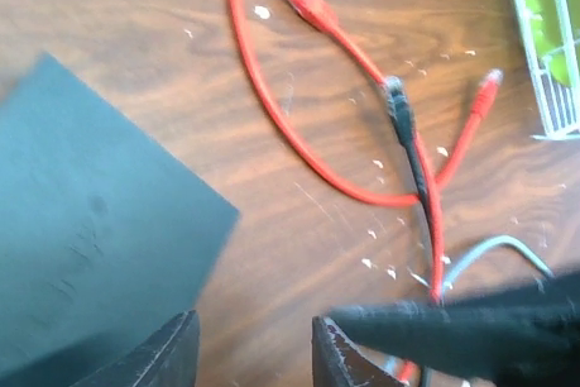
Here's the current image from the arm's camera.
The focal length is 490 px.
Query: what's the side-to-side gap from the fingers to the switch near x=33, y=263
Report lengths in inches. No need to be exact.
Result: 3 inches left
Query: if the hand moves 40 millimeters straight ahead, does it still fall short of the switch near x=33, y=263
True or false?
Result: false
